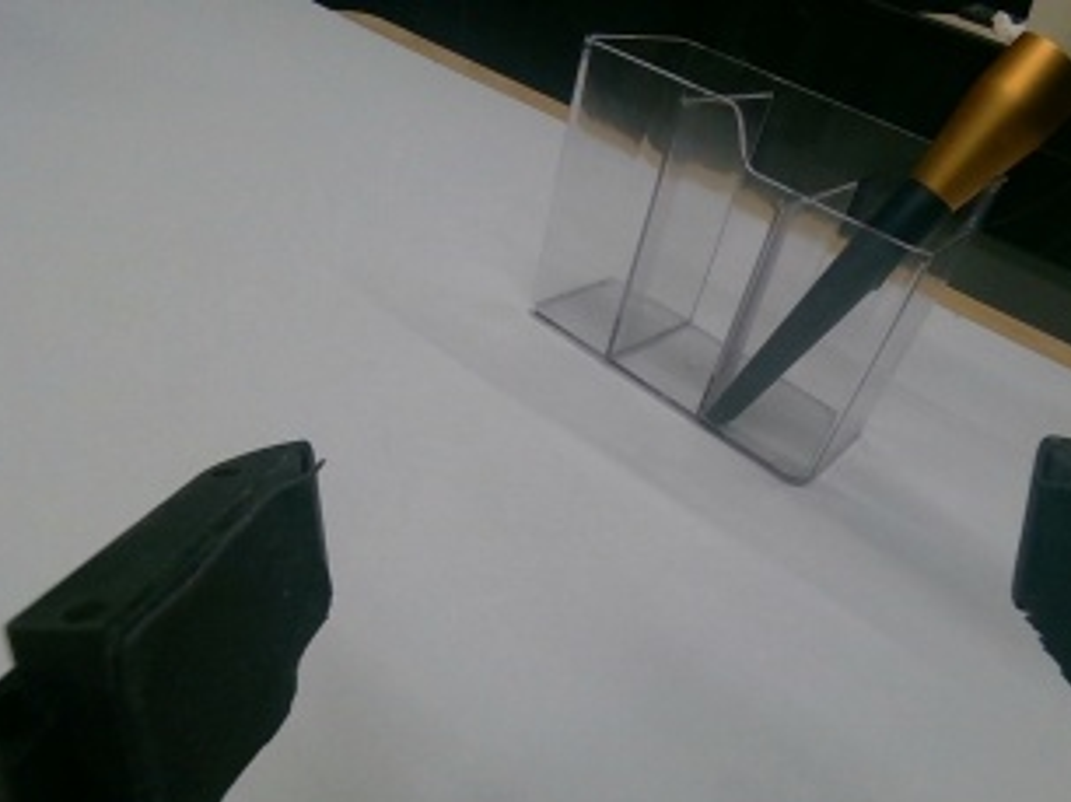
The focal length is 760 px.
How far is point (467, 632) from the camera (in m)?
0.18
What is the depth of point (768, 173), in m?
0.28
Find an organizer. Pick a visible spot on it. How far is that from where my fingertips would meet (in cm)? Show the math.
Where the fingertips would meet: pixel (663, 478), depth ≈ 11.2 cm
Organizer: pixel (722, 180), depth ≈ 22.7 cm
Forward = object depth - fingertip depth = 22.7 - 11.2 = 11.5 cm
Right of the fingertips ≈ 2.7 cm
Down from the fingertips ≈ -8.1 cm
Total distance = √(forward² + right² + down²) = √(11.5² + 2.7² + (-8.1)²) = 14.3 cm
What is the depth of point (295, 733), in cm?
14.9
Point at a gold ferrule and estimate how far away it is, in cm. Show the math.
Position in the image: (1030, 92)
Edges: (966, 91), (1027, 152)
Size in pixels = √((1027 - 966)² + (152 - 91)²) = 86 px
Real size ≈ 2.5 cm
Distance = focal length · real size / size in pixels = 760 · 2.5 / 86 = 22.1 cm
